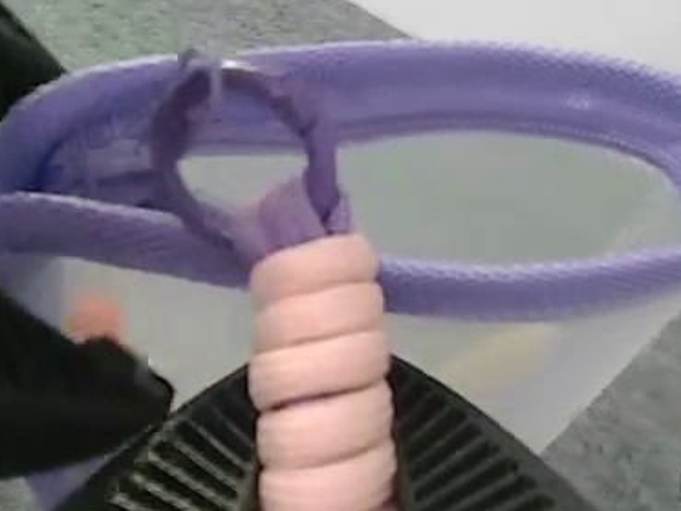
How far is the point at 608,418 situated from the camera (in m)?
0.340

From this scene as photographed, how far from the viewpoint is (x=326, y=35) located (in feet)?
1.569

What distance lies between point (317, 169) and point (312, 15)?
397 millimetres

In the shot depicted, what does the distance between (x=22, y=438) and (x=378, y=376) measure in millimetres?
44

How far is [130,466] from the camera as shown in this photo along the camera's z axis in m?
0.101

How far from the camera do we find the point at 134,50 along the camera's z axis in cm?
44.3

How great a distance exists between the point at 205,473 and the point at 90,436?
1.7cm

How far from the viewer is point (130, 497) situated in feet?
0.313

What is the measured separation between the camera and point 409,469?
0.102 m

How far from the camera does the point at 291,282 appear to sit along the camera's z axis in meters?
0.110

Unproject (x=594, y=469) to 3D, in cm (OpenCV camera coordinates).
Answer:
(9.8, 8.2, 32.5)

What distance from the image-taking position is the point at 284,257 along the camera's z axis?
11.0 centimetres

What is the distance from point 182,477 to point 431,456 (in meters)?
0.030

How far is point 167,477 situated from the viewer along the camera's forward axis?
9.9 centimetres

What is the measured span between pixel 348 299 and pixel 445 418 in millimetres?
20

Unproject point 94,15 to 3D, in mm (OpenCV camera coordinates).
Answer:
(-135, -132, 455)

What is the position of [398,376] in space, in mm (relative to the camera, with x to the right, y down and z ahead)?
(8, 17, 121)
